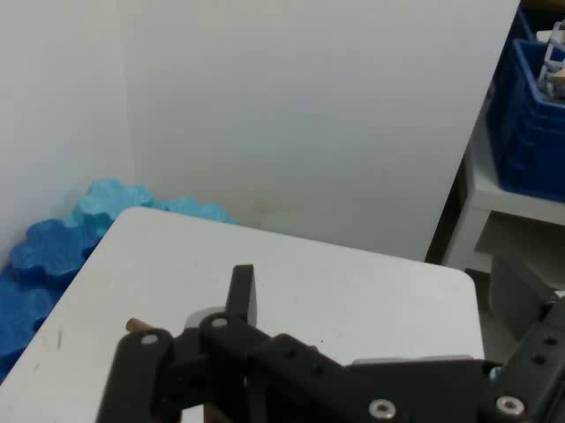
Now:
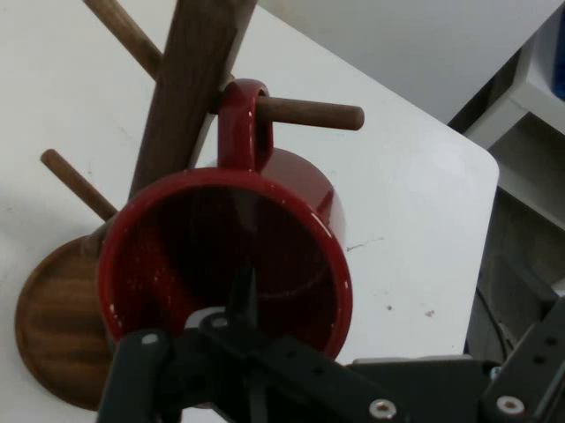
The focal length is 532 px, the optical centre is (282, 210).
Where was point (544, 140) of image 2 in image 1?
[522, 221]
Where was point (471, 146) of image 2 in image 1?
[444, 271]
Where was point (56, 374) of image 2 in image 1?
out of view
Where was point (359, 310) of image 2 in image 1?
out of view
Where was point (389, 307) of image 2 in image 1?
out of view
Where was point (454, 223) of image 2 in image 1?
[452, 342]
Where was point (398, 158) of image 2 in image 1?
[389, 304]
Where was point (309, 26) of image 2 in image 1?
[288, 208]
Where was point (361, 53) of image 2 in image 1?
[337, 212]
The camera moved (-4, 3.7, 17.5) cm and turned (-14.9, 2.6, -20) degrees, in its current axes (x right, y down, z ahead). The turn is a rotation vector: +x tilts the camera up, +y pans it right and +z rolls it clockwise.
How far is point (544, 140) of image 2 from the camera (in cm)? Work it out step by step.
In image 1: (522, 221)
Lens distortion: small
With the camera's turn undone = (522, 221) rotated by (14.9, -2.6, 20) degrees = (502, 162)
Shift in x = 502 - 544 = -42 px
Pixels from centre = 502 - 282 = 220 px
Depth = (focal length · move right - pixels from centre · move ahead) / shift = (532 · (-4) - 220 · 17.5) / (-42) = (-2128 - 3850) / (-42) = -5978 / (-42) = 142.3 cm
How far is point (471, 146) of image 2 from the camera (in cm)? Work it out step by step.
In image 1: (444, 271)
Lens distortion: small
With the camera's turn undone = (444, 271) rotated by (14.9, -2.6, 20) degrees = (411, 182)
Shift in x = 411 - 471 = -60 px
Pixels from centre = 411 - 282 = 129 px
Depth = (focal length · move right - pixels from centre · move ahead) / shift = (532 · (-4) - 129 · 17.5) / (-60) = (-2128 - 2257.5) / (-60) = -4385.5 / (-60) = 73.1 cm
